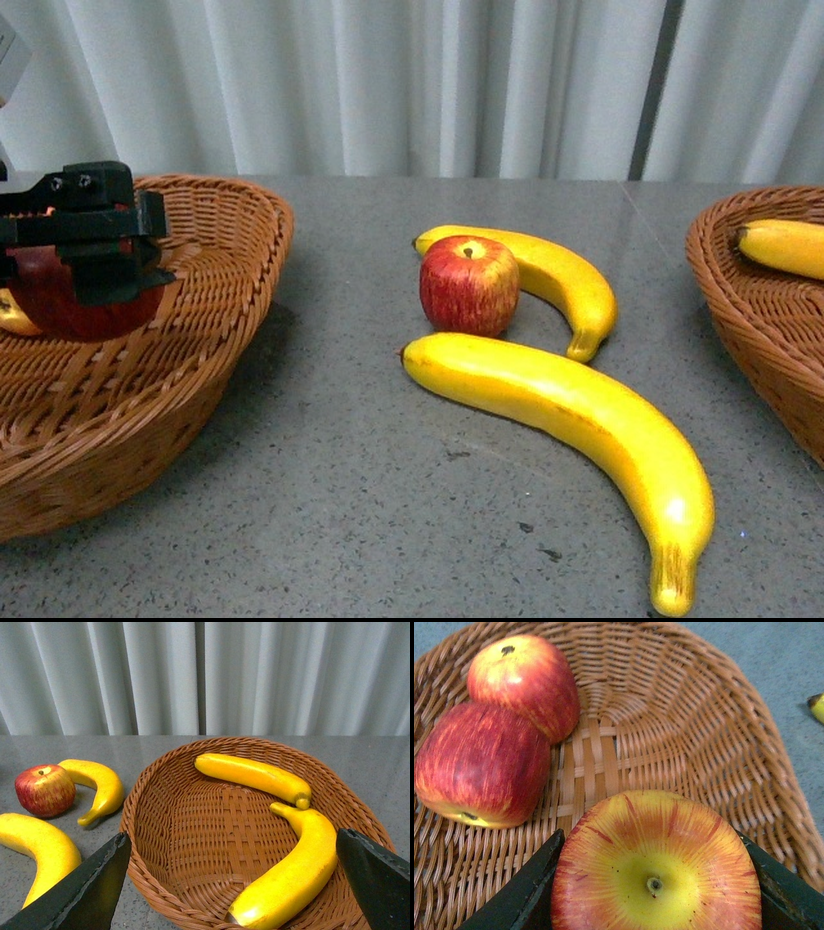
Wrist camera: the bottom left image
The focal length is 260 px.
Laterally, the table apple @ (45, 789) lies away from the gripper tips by 0.222 m to the left.
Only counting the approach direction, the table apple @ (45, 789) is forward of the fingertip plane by 0.210 m.
